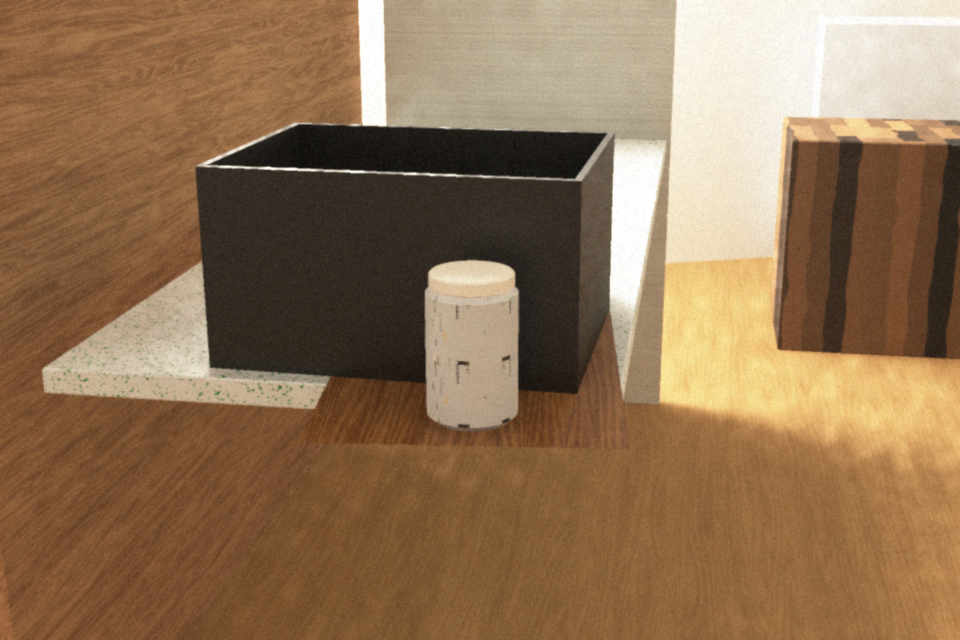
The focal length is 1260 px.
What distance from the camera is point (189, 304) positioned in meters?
1.587

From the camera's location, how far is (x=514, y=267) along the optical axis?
1.255m

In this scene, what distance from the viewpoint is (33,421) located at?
4.878 ft

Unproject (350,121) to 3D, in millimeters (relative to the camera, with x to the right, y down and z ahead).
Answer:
(-287, -440, 2788)

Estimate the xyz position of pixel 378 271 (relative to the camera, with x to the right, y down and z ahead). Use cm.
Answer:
(-10.4, -5.0, 128.6)

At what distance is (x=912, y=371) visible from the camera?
316.1 cm

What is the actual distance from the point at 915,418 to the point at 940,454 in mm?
203

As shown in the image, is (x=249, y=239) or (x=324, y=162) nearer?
(x=249, y=239)

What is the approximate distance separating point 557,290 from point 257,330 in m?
0.326

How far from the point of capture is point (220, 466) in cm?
210.0

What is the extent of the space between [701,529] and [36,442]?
1.289 meters

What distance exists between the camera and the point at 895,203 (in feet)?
10.349

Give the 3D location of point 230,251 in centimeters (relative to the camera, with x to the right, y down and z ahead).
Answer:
(-26.1, -7.2, 131.4)

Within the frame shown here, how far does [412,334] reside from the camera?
4.263 feet

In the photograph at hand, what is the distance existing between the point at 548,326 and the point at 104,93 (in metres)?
0.725

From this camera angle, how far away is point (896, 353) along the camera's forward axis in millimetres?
3267

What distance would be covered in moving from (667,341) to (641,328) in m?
0.508

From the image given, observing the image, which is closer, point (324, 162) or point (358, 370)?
point (358, 370)

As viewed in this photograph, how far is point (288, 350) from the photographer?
4.378 ft

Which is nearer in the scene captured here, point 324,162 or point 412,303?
point 412,303

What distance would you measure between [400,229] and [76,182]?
52.0 cm
